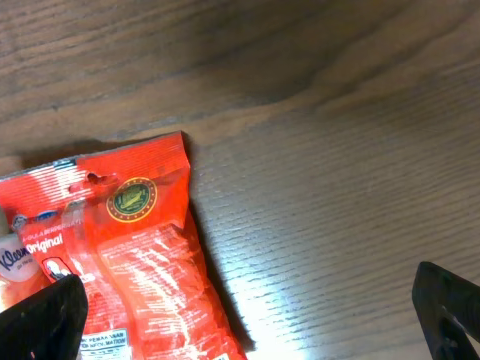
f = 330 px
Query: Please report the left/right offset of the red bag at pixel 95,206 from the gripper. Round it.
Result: 8cm left
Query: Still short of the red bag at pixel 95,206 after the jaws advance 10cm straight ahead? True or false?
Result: false
